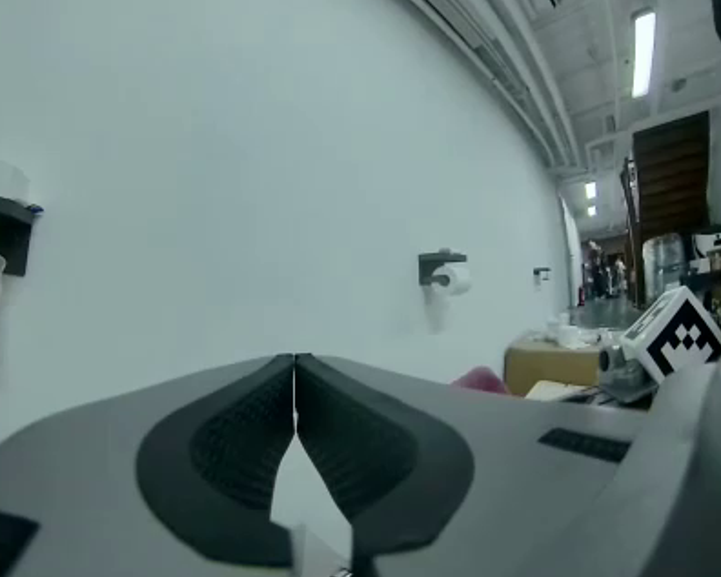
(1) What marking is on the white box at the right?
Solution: It has a black and white blocky square pattern, like a printed marker.
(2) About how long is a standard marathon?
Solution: About 42 kilometres
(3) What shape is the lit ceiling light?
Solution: It is a long, thin rectangle.
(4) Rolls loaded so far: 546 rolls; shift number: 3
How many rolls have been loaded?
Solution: 546 rolls
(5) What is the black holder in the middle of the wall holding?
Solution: It is holding a roll of white toilet paper.
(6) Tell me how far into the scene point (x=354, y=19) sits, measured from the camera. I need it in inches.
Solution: 29.6 inches.
